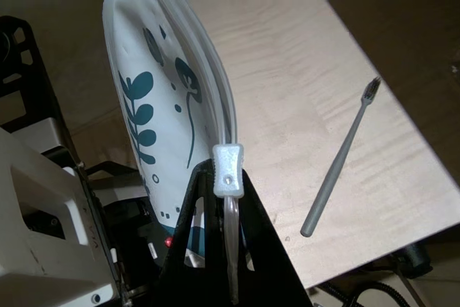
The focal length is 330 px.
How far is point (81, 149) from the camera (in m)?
1.248
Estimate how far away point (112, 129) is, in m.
1.247
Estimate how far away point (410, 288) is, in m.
0.919
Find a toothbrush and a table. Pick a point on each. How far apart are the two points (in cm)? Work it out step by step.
Toothbrush: pixel (339, 160), depth ≈ 31.5 cm
Table: pixel (294, 75), depth ≈ 35.0 cm
Gap across the image ≈ 10.0 cm
Depth gap = 35.0 - 31.5 = 3.5 cm
Straight-line distance = √(gap across the image² + depth gap²) = √(10.0² + 3.5²) = 10.6 cm
